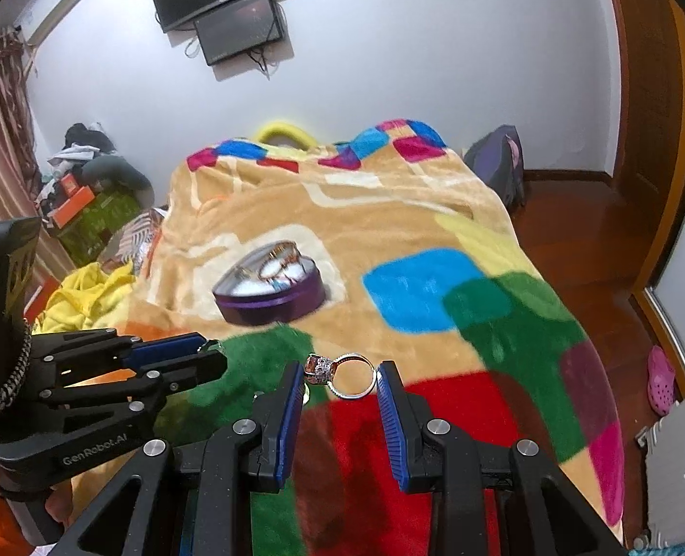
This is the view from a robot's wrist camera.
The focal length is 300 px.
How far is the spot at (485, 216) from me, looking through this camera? 47.5 cm
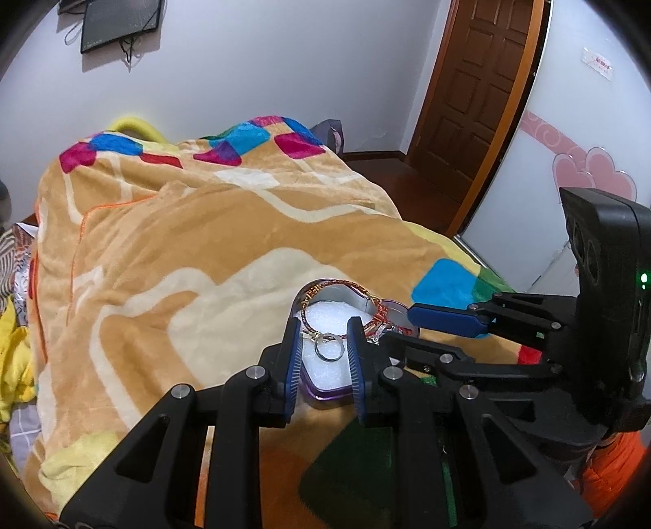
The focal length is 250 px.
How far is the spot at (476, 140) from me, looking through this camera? 137.7 cm
